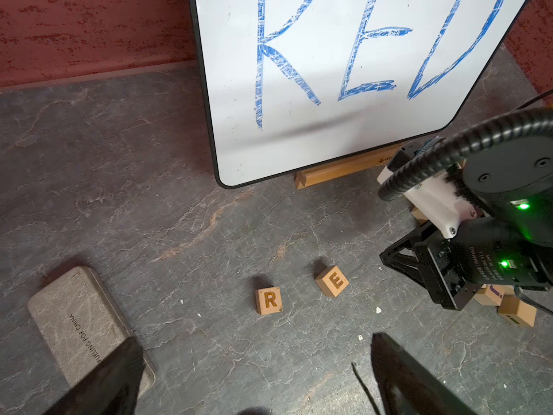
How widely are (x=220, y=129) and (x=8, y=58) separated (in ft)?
1.23

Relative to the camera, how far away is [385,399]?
8.9cm

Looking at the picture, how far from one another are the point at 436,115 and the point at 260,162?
30.2 cm

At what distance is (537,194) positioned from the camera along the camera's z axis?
5.90 inches

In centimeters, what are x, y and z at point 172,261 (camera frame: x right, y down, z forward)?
(-14.7, 7.2, 33.4)

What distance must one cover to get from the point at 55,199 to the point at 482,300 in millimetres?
660

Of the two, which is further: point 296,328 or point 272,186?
point 272,186

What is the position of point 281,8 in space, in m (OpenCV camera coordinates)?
(0.003, -0.161, 0.215)

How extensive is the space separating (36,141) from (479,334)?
0.73m

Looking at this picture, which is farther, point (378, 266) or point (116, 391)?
point (378, 266)

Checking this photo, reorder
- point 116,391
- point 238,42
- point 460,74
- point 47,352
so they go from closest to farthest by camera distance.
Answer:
point 116,391
point 238,42
point 47,352
point 460,74

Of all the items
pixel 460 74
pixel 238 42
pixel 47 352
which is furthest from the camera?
pixel 460 74

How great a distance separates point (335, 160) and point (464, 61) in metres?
0.21

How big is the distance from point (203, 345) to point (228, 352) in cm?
3.4

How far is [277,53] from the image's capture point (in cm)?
23.9

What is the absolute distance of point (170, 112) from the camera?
1.316 ft

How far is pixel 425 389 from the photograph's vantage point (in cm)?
7.0

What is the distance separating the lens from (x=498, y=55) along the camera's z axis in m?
0.64

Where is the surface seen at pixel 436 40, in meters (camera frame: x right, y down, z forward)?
(0.191, -0.189, 0.315)

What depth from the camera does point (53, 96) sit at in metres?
0.36

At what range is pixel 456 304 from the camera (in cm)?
23.5

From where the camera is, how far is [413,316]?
0.40 m
